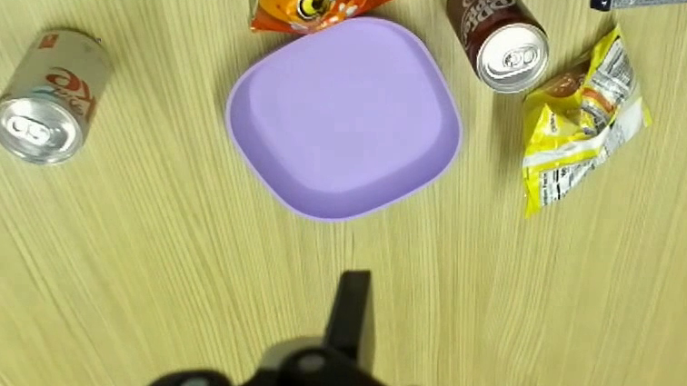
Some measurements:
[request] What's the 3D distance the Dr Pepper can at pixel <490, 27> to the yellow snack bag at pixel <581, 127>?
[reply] 16.1cm
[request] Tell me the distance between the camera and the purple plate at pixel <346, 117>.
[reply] 60.0cm
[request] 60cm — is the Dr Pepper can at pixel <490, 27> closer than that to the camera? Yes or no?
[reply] yes
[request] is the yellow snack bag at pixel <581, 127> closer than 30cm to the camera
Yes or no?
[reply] no
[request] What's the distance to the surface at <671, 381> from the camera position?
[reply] 89.8cm
